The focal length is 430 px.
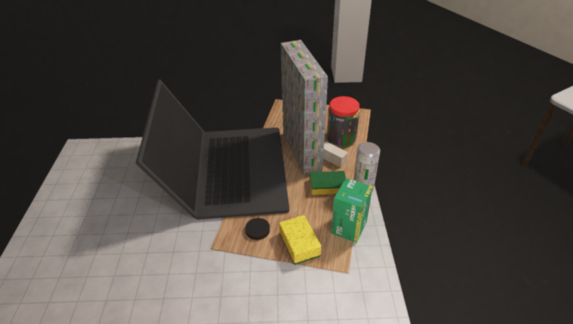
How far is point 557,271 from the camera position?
6.281 feet

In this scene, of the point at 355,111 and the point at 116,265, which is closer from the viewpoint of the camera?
the point at 116,265

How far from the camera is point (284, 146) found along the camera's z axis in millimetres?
1223

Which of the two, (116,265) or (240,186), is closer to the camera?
(116,265)

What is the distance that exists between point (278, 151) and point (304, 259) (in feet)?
1.198

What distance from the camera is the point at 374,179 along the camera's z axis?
1.047m

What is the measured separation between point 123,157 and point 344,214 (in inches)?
25.87

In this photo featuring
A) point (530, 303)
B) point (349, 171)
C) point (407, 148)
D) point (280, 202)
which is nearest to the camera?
point (280, 202)

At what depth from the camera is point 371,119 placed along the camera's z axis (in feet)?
9.191

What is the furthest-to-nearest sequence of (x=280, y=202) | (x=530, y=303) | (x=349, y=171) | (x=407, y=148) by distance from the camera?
(x=407, y=148), (x=530, y=303), (x=349, y=171), (x=280, y=202)

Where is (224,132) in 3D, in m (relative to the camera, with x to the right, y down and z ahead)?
(-0.182, -0.086, 1.258)

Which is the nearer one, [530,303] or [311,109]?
[311,109]

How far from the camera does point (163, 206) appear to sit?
1061 millimetres

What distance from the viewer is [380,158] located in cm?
250.8

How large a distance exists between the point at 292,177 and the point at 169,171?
12.51 inches

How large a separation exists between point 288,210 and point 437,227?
1331 millimetres

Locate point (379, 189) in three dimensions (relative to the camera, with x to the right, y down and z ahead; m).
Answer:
(0.504, 0.148, 2.320)

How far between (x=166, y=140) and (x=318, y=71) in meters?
0.398

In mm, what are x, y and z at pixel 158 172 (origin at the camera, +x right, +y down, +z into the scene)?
(-281, 23, 940)

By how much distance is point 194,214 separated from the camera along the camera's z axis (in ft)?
3.317

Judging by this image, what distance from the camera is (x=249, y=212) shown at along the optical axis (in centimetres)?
102.1

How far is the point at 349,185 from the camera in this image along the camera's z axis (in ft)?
3.057

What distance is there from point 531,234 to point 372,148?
1504 millimetres
